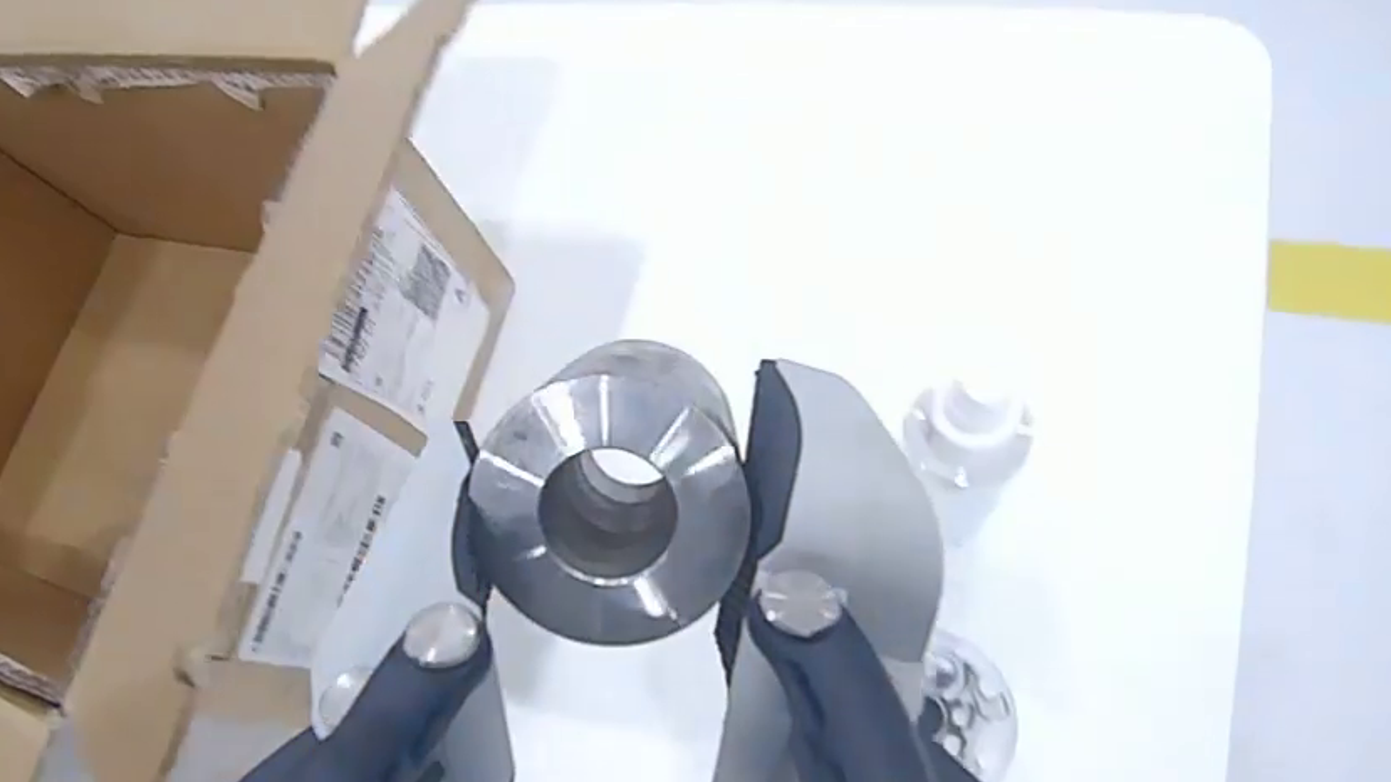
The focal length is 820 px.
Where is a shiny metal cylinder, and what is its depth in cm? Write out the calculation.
Position in the image: (611, 500)
Edge pixels: (481, 524), (740, 468)
Apparent size = √((740 - 481)² + (524 - 468)²) = 265 px
Actual size ≈ 3.7 cm
Depth = focal length · actual size / apparent size = 820 · 3.7 / 265 = 11.4 cm
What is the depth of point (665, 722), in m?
0.338
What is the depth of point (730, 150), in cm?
42.4
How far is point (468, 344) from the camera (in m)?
0.397
